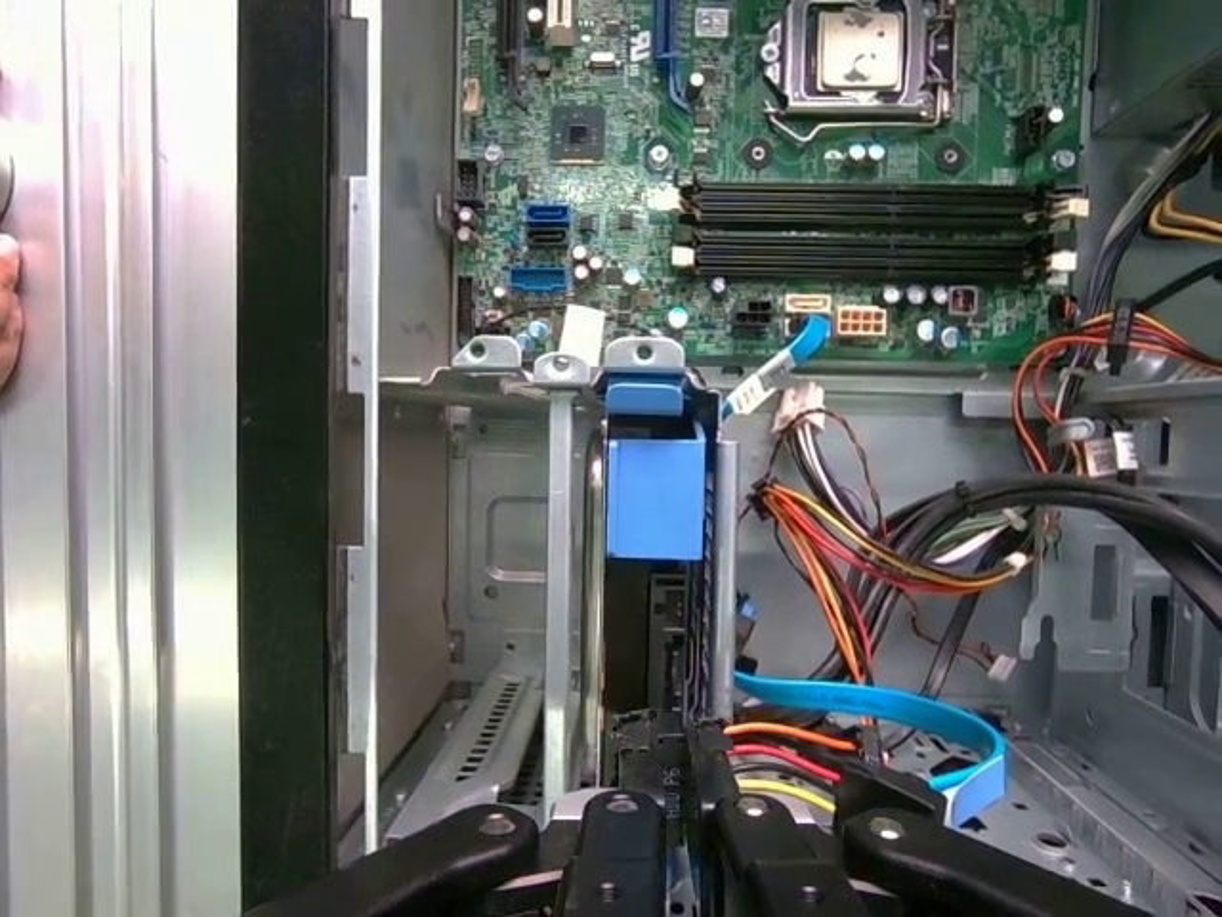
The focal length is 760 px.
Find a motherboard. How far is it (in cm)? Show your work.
Pixel: (715, 172)
Endpoints: (455, 182), (1075, 182)
Span in the image = 1075 − 455 = 620 px
Real span ≈ 24.8 cm
Distance = focal length × real span ÷ span in the image = 760 × 24.8 ÷ 620 = 30.4 cm
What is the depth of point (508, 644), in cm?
32.8
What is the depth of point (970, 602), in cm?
30.7
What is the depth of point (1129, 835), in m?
0.232
